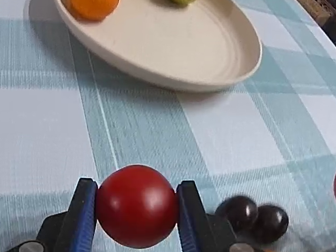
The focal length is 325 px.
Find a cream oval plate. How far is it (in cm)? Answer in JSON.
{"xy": [177, 38], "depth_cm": 32.6}
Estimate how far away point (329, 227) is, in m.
0.238
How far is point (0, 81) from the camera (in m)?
0.223
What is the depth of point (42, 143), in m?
0.205
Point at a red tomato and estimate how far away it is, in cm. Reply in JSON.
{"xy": [138, 196], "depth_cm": 10.3}
